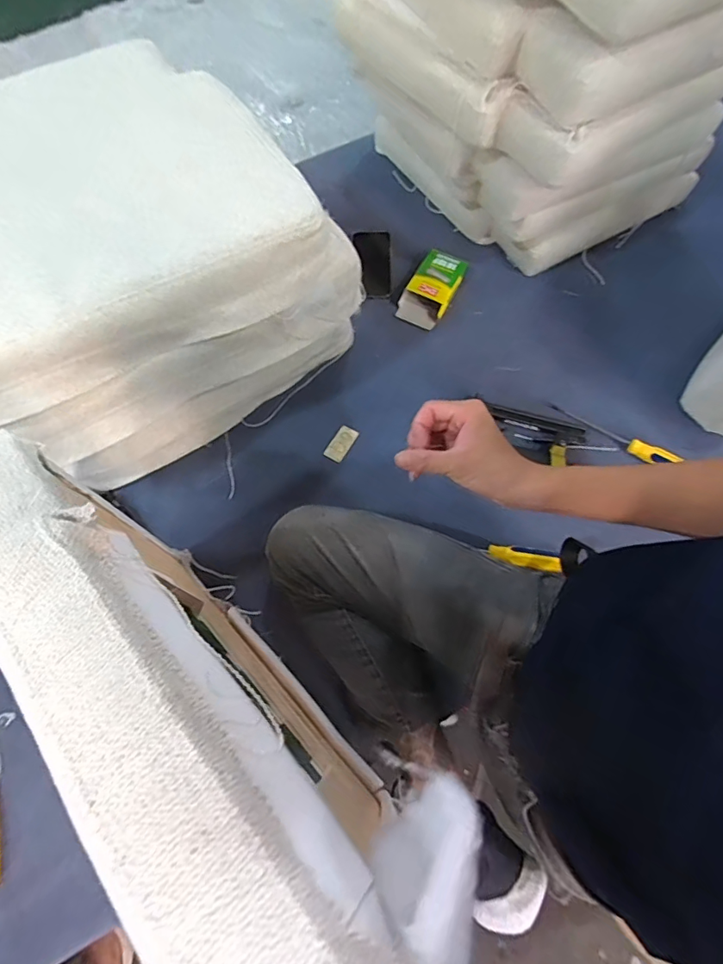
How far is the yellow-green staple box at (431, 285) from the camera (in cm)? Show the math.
Endpoints: (449, 254), (411, 324)
Actual span ≈ 14.8 cm
Span in the image = √((449 - 411)² + (324 - 254)²) = 80 px
Focal length ≈ 490 px
Depth = focal length · actual span / span in the image = 490 · 14.8 / 80 = 90.7 cm
